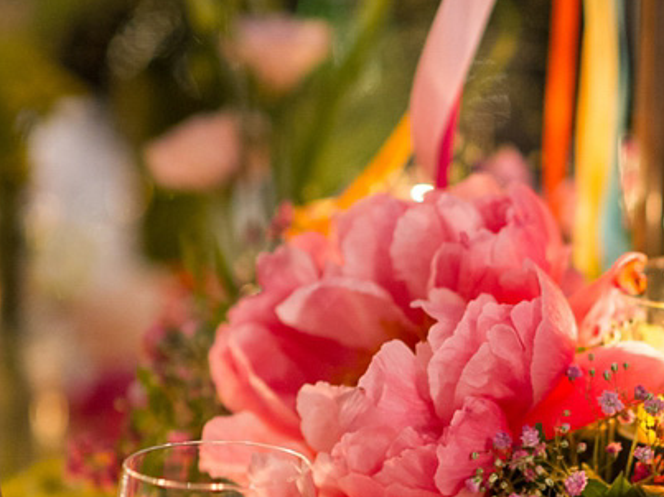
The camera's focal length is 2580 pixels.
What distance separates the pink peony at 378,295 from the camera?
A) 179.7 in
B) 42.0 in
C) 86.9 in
B
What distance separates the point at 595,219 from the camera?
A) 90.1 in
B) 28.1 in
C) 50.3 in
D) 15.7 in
C
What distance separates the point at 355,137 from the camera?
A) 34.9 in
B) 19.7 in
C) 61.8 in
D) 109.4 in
C
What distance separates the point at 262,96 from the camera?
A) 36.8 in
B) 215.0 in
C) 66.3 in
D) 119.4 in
C
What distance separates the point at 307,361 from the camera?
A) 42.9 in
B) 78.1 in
A
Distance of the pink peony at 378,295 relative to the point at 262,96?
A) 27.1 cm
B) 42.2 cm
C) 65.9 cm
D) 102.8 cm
C
